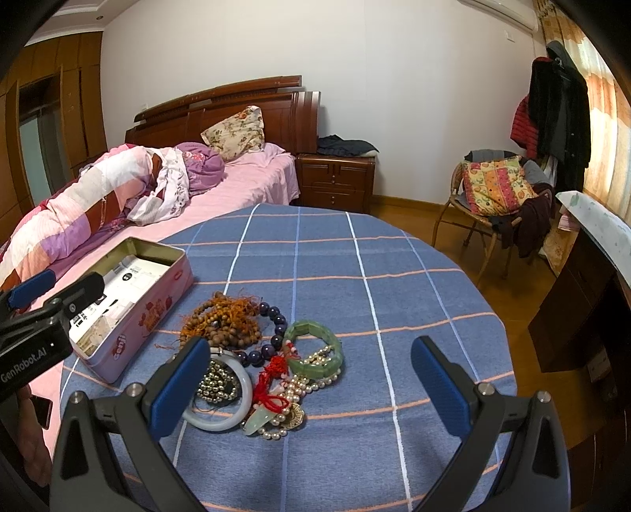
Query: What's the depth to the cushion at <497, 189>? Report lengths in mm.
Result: around 916 millimetres
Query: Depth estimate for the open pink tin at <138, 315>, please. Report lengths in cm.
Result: around 21.8 centimetres
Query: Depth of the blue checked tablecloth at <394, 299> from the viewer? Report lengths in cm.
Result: around 28.0 centimetres
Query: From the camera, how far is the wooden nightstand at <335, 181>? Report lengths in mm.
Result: around 1543 millimetres
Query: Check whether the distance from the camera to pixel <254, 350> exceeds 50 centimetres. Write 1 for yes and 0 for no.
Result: 0
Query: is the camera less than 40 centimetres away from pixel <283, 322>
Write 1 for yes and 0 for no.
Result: 1
